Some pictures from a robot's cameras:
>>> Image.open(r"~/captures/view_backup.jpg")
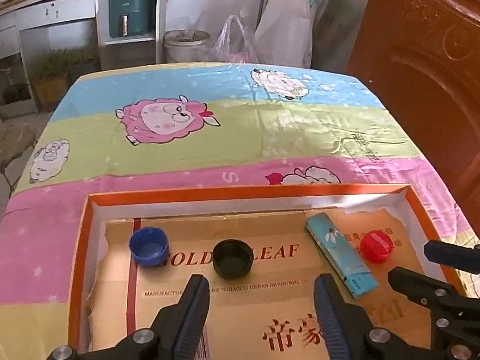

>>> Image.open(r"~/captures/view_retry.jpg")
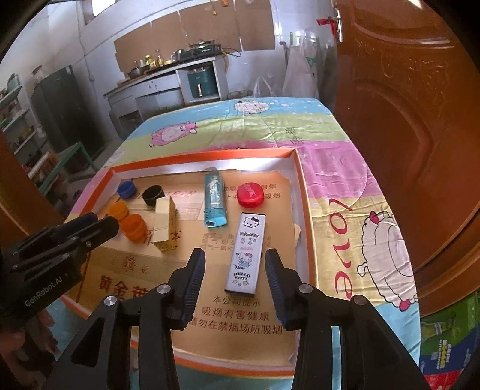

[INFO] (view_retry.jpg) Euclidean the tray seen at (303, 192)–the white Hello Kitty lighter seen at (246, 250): 0.079 metres
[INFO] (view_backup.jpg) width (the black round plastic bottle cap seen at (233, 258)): 0.031 metres
